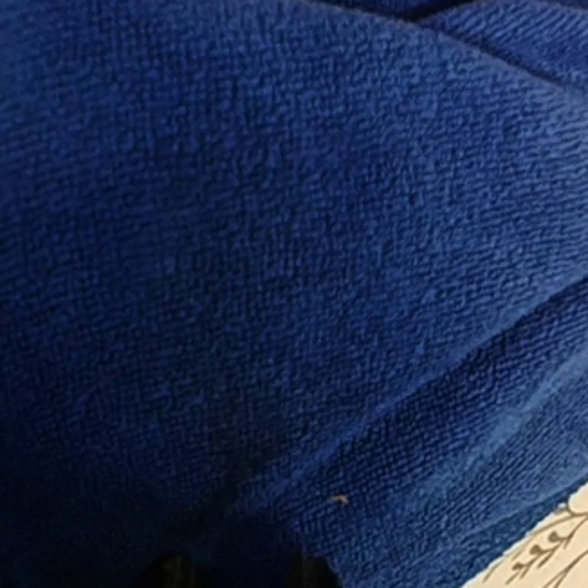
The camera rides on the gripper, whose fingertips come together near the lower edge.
The blue towel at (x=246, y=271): nearer than 73 mm to the end effector's fingertips?
a) No
b) Yes
Answer: b)
